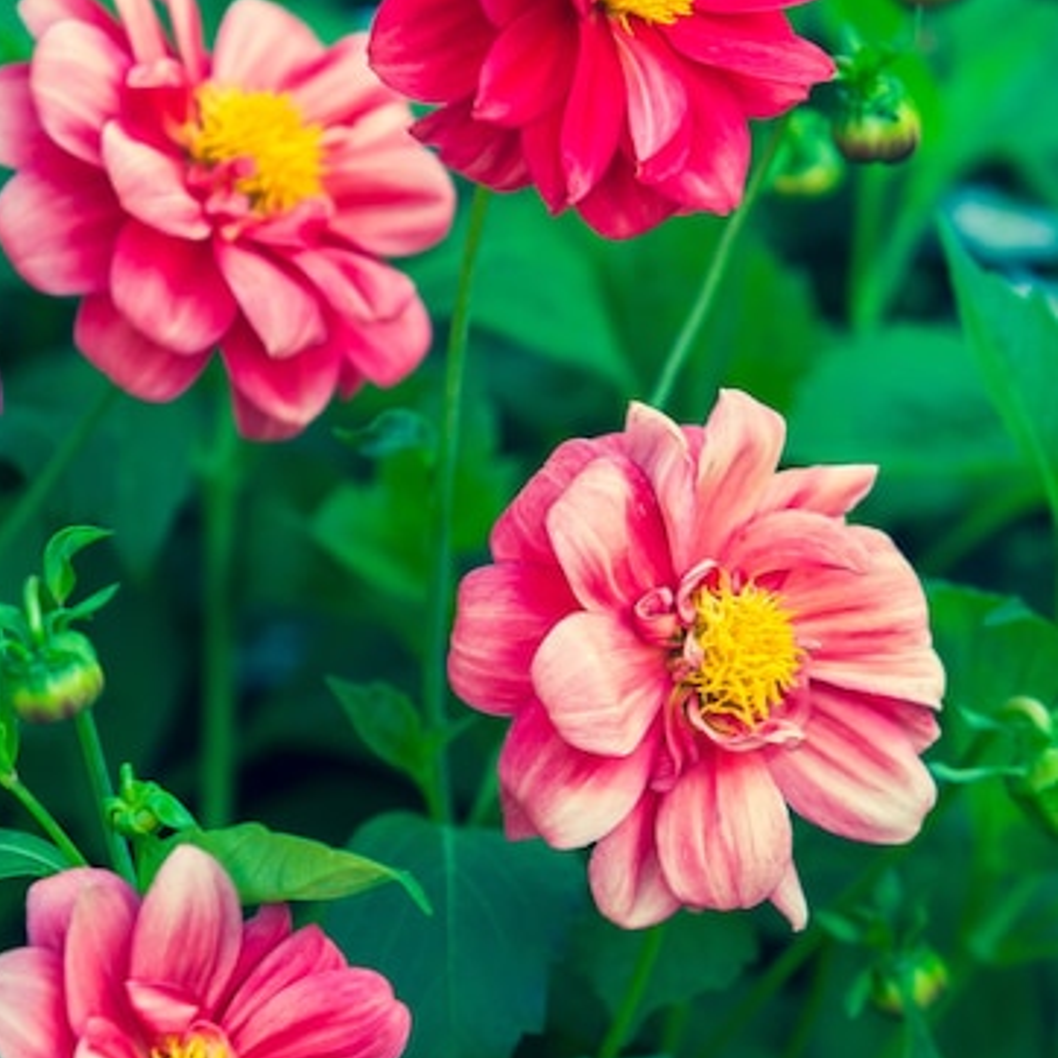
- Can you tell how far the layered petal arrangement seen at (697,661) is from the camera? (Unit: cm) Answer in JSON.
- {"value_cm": 72}
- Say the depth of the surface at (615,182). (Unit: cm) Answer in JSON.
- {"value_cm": 75}
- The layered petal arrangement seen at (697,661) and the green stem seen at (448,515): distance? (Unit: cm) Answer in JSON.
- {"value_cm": 10}
